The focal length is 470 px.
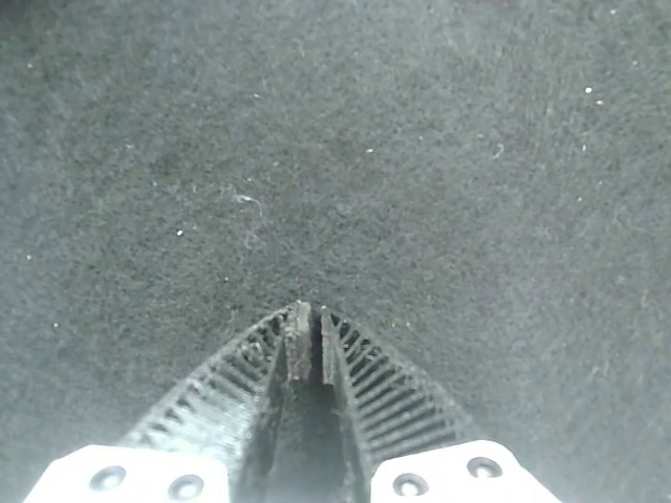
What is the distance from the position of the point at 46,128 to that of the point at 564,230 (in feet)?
0.468

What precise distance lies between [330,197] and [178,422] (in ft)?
0.217

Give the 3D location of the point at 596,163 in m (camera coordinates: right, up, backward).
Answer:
(0.066, 0.020, -0.120)

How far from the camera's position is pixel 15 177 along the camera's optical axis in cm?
13.6

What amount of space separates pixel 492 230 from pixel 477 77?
0.039 metres

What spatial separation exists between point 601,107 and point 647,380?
0.227 ft

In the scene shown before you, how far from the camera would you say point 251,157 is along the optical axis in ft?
0.423

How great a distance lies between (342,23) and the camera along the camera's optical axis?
125 mm

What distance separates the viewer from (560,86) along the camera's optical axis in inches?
4.73

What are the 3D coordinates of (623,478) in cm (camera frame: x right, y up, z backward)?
(7.4, -5.9, -12.0)

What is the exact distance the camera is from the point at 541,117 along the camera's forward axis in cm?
12.1

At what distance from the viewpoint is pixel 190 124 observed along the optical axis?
0.130 metres

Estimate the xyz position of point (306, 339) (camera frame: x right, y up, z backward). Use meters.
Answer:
(-0.006, -0.024, -0.121)

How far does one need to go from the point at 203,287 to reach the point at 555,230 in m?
0.094

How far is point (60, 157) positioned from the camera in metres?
0.135

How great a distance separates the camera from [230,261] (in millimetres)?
131

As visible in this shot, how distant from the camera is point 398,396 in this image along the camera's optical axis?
94mm

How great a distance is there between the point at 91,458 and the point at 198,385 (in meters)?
0.024
